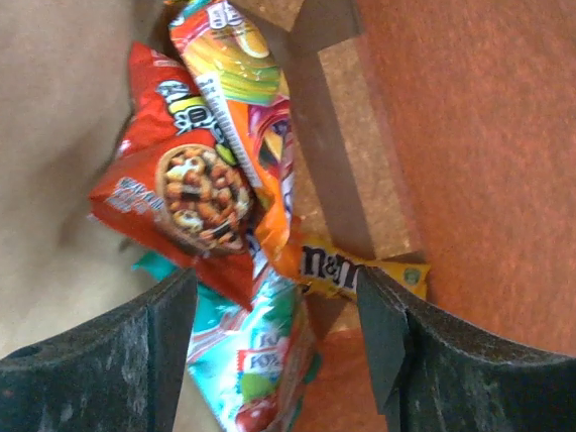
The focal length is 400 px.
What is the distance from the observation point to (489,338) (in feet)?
0.254

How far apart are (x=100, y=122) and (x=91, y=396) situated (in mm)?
185

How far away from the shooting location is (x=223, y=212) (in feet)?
0.635

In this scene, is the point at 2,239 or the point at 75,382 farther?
the point at 2,239

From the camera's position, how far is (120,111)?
0.230 m

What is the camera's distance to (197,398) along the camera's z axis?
252 millimetres

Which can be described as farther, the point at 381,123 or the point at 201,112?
the point at 381,123

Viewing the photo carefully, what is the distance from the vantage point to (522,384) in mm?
47

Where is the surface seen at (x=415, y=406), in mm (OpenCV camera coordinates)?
(27, 40, 82)

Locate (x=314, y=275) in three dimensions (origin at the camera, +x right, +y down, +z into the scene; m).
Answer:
(0.021, 0.048, 0.321)

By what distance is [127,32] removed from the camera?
240 mm

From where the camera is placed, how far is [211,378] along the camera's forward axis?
22.8cm

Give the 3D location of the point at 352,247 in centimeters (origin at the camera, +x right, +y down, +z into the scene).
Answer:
(5.4, 2.7, 33.4)

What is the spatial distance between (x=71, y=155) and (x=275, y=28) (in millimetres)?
171

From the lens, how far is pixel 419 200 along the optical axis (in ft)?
0.984

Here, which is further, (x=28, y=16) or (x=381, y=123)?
(x=381, y=123)

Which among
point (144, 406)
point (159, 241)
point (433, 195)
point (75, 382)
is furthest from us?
point (433, 195)

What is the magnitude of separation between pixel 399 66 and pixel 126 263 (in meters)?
0.208

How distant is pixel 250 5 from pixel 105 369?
281 mm

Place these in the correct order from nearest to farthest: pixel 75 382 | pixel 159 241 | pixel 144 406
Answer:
pixel 75 382, pixel 144 406, pixel 159 241

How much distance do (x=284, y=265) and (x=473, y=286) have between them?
0.145 metres

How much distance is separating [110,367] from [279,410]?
0.193 meters

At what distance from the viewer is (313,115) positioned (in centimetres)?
30.7
